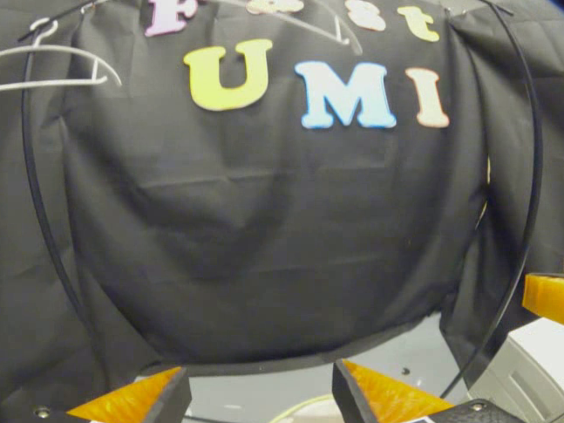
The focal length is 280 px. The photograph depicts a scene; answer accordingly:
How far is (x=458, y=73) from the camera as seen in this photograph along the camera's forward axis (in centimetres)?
79.0

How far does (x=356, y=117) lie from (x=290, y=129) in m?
0.235

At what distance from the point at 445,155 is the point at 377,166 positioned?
288 mm

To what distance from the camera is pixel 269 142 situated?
858 millimetres

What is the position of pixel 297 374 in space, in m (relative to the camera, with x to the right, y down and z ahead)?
(0.085, 0.801, 1.023)

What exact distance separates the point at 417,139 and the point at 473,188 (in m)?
0.315

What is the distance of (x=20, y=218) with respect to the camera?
0.574m

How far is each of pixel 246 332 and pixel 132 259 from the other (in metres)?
0.562

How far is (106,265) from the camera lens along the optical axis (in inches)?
33.94

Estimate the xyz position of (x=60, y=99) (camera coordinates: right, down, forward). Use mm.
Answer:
(-821, -517, 731)

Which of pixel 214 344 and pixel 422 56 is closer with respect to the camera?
pixel 422 56

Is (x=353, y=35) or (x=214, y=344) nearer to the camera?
(x=353, y=35)

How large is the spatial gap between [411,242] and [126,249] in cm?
103.5

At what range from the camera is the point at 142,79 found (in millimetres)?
796

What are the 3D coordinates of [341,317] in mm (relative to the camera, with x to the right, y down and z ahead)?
(250, 484, 1041)

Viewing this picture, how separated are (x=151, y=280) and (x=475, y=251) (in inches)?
52.58

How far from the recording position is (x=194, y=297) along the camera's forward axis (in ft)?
3.139

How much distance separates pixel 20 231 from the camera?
1.876 ft

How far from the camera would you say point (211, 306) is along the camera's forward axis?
3.197 ft

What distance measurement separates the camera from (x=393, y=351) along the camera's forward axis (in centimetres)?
109.0
